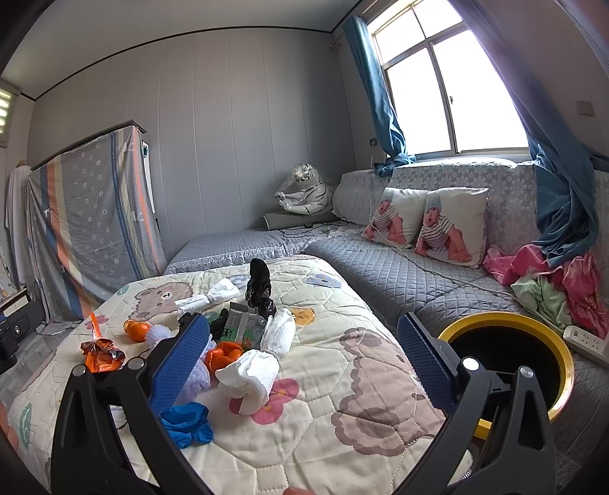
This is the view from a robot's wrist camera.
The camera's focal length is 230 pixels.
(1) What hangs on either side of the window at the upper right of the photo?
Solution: Blue curtains hang on either side of the window.
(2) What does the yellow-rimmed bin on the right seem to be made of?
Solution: Plastic
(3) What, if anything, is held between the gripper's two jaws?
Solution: Nothing, the jaws are open
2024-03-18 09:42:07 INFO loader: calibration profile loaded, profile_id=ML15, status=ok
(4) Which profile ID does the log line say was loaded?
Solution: The log line gives the profile ID as ML15.
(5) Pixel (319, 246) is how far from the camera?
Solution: The camera is 1.38 m from pixel (319, 246).
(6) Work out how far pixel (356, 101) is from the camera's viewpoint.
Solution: That's 2.24 m.
